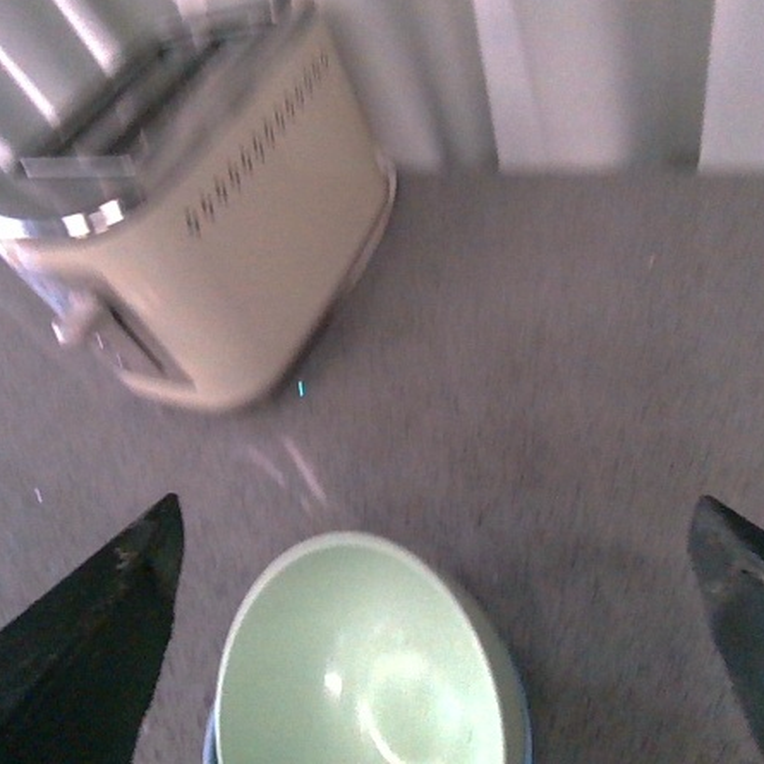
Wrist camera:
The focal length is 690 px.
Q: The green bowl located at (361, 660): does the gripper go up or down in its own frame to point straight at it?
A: down
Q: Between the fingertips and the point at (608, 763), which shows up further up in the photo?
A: the fingertips
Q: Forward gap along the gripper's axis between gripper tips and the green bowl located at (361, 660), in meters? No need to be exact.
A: 0.13 m
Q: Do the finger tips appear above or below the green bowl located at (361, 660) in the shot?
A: above
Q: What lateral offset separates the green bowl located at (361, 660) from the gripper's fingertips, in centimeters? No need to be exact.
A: left: 1 cm
